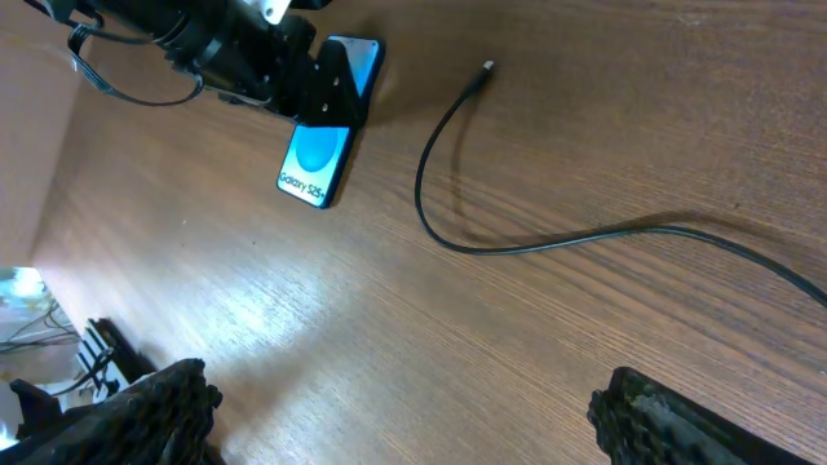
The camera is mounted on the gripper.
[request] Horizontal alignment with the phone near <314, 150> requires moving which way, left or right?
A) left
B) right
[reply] A
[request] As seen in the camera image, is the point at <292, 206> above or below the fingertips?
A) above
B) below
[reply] A
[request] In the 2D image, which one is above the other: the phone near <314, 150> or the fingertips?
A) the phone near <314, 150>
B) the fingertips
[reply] A
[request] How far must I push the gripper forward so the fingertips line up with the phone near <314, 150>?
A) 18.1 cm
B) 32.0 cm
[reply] B
